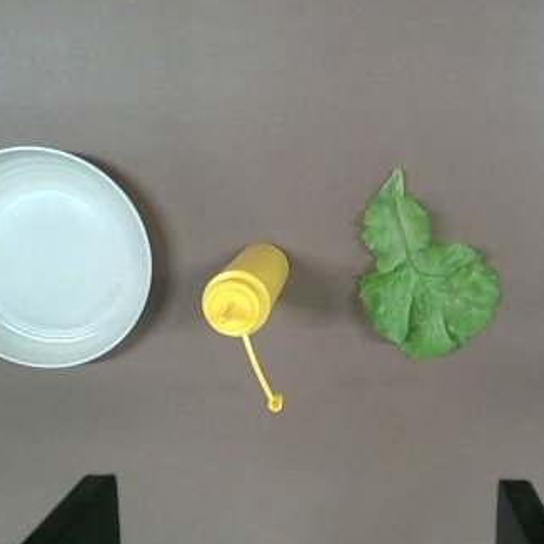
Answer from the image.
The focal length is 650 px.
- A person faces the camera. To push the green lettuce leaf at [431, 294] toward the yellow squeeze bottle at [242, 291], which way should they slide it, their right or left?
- right
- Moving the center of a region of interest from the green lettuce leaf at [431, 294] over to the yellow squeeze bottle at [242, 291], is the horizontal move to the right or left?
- left
